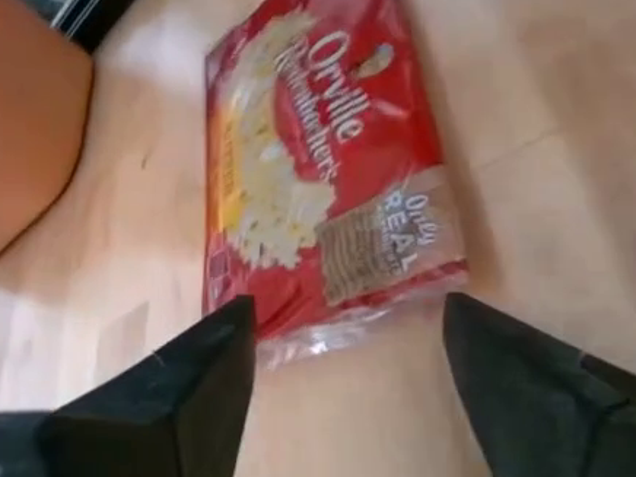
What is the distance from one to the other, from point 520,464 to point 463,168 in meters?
0.072

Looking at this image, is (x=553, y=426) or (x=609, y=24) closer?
(x=553, y=426)

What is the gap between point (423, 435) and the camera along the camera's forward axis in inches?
4.28

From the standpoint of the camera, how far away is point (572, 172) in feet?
0.344

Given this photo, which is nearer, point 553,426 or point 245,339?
point 553,426

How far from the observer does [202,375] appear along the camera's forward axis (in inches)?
2.69

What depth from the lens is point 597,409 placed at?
0.060 meters

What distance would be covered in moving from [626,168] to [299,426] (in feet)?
0.337

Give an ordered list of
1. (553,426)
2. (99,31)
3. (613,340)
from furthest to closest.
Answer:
(99,31) → (613,340) → (553,426)

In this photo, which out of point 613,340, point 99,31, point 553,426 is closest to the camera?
point 553,426

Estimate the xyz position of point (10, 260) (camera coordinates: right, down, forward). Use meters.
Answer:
(-0.253, 0.018, 0.382)

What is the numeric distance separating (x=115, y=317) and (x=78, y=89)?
225 mm

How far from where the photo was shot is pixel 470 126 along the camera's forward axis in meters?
0.126

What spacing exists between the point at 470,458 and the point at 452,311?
0.031 meters

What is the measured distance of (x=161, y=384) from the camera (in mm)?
65

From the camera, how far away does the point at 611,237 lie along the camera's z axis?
96 mm

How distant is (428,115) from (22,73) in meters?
0.319

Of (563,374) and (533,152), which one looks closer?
(563,374)

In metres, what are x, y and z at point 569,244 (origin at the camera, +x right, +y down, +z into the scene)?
(0.053, 0.001, 0.101)

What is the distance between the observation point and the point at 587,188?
4.01 inches

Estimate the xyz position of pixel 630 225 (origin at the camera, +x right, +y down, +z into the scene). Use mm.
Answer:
(62, -3, 94)

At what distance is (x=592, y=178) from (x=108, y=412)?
0.102 m

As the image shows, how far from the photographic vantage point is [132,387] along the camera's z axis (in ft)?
0.210
